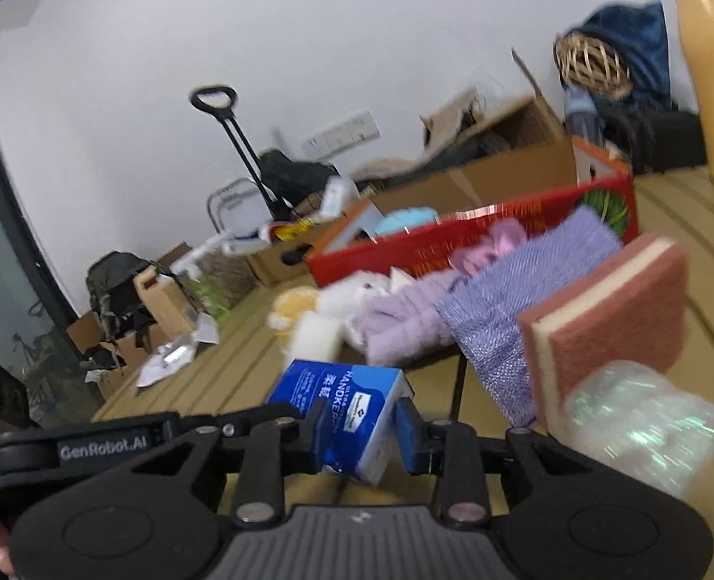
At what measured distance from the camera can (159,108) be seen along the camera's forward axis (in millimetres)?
1179

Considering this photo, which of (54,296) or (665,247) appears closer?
(665,247)

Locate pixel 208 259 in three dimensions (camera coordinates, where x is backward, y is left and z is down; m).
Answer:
(-0.604, 0.263, -0.058)

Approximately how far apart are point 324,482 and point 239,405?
0.155 m

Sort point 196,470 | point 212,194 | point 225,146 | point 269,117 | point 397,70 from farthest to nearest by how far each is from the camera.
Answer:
point 212,194 → point 225,146 → point 269,117 → point 397,70 → point 196,470

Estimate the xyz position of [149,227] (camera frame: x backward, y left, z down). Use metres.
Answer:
(-1.494, 0.984, -0.318)

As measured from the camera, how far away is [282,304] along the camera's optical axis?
0.329 metres

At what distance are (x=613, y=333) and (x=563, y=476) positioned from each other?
92mm

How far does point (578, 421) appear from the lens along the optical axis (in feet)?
0.338

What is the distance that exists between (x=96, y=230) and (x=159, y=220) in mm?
504

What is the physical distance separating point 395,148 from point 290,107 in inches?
14.85

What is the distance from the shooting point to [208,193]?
4.323 feet

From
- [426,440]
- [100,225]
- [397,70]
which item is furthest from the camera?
[100,225]

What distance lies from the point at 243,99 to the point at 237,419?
1251 mm

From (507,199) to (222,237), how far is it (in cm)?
49.1

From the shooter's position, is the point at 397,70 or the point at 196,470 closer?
the point at 196,470

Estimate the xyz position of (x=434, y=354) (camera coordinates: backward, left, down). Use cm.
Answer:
(-25.7, -5.6, 4.7)

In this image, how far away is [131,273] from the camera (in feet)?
4.557

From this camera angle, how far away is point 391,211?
21.44 inches

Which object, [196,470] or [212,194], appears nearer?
[196,470]

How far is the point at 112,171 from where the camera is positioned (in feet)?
4.587

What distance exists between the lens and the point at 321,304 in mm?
313

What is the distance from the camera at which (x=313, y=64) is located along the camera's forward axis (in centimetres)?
96.7
